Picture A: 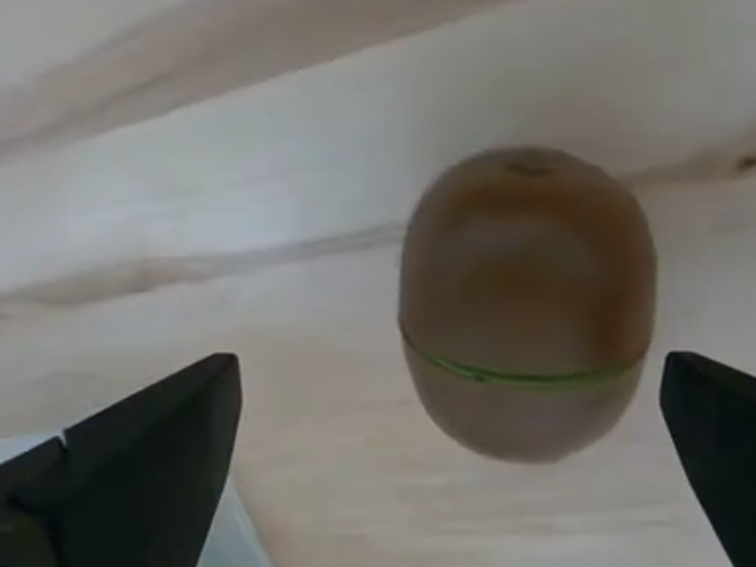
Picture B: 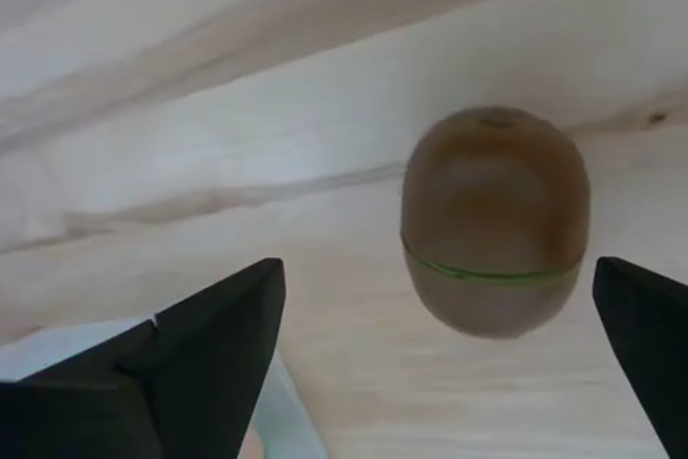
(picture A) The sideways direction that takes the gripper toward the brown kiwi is right.
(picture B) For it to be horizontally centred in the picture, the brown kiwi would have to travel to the left.
